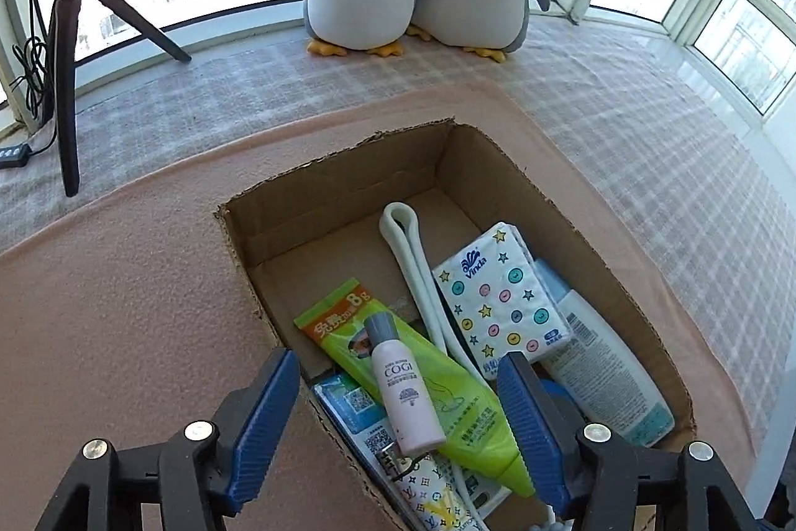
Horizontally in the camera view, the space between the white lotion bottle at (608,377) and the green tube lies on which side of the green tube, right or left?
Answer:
right
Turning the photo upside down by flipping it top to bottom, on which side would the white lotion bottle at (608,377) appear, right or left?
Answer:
right
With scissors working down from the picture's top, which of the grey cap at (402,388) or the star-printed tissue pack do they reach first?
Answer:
the star-printed tissue pack
